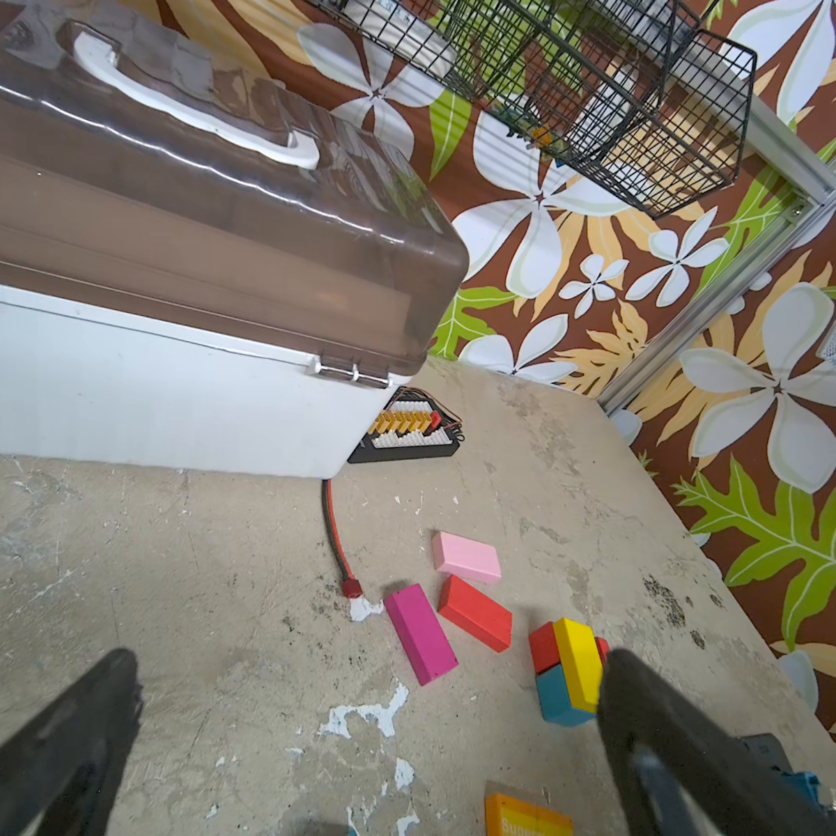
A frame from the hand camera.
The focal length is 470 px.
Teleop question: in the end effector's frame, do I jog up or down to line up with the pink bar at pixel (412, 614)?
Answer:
Down.
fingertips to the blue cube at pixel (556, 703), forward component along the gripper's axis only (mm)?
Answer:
About 161 mm.
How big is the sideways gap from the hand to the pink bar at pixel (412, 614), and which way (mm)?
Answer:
Right 34 mm.
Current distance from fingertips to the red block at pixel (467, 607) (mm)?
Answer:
About 306 mm.
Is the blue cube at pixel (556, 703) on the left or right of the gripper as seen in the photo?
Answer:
Right.
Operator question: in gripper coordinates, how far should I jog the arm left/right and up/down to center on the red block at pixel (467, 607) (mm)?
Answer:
Right 82 mm, then down 210 mm.
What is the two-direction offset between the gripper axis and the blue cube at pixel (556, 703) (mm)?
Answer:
Right 143 mm, then down 254 mm.
